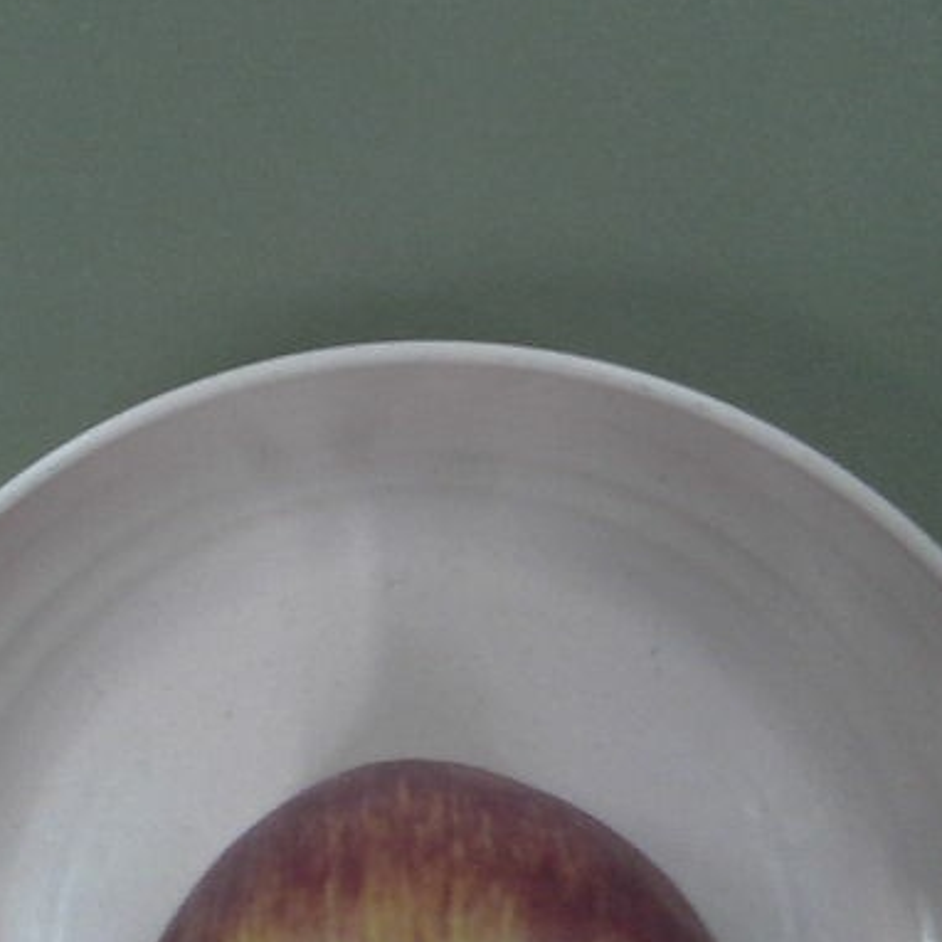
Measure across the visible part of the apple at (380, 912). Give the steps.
Actual size: about 6.2 cm
Opposite edges: (176, 912), (694, 912)
Size in pixels = 694 - 176 = 518 px
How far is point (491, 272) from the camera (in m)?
0.188
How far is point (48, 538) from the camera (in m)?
0.170
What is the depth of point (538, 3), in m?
0.188
